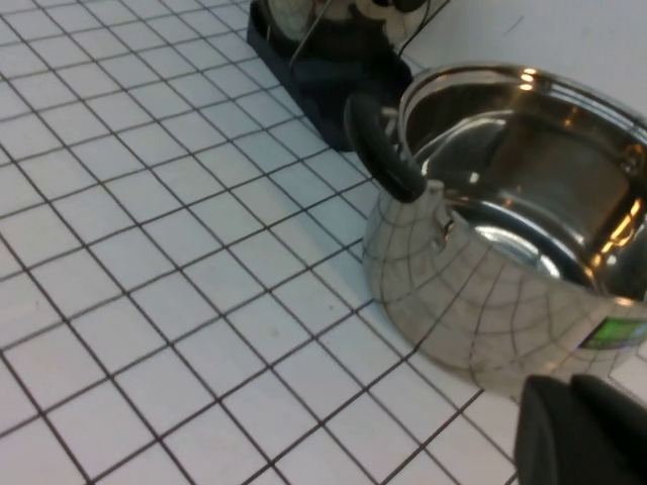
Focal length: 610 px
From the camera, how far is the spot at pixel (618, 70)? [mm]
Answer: Depth: 551 mm.
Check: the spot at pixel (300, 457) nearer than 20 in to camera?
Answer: Yes.
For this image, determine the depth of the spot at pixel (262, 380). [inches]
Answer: It's 15.3 in away.
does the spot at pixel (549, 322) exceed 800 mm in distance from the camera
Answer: No.
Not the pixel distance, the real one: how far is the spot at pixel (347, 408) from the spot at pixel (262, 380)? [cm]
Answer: It comes to 5.7 cm.
